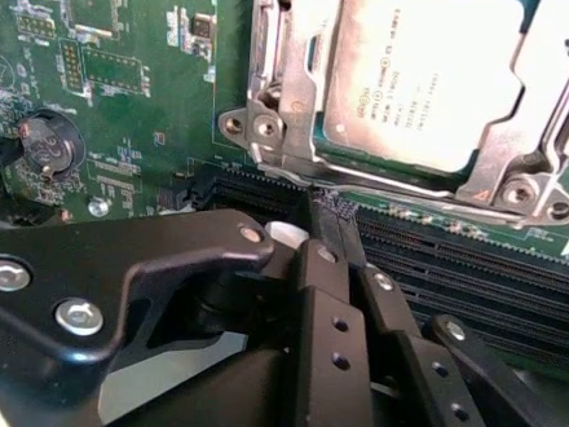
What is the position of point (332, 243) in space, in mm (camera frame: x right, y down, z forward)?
(12, 8, 126)

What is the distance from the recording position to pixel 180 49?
0.147m

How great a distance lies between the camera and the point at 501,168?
12.8 centimetres

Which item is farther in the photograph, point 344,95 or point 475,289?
point 475,289

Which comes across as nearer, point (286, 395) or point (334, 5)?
point (286, 395)

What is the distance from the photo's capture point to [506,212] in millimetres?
140

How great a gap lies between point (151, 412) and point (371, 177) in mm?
93

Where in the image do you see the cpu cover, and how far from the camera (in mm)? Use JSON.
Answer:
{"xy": [285, 65], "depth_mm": 132}

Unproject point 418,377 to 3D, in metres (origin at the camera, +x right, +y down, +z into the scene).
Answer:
(0.024, 0.029, 0.088)

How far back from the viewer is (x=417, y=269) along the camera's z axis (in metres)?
0.159

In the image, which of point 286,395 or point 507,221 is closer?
point 286,395

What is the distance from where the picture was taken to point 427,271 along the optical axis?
158 millimetres

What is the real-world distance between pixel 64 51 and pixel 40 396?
12.5 cm

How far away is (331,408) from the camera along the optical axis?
0.231 feet

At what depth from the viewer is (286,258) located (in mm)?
120

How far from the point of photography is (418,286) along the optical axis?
0.531 feet

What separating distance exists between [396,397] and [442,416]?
0.50 inches

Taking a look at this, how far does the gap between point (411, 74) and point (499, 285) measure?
0.229 feet
